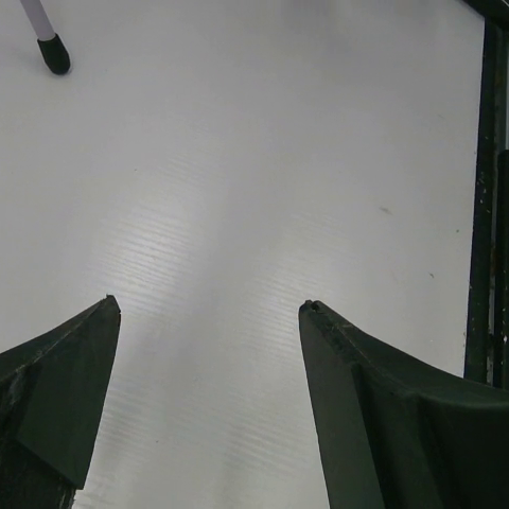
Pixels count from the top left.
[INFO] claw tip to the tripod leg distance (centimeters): 29
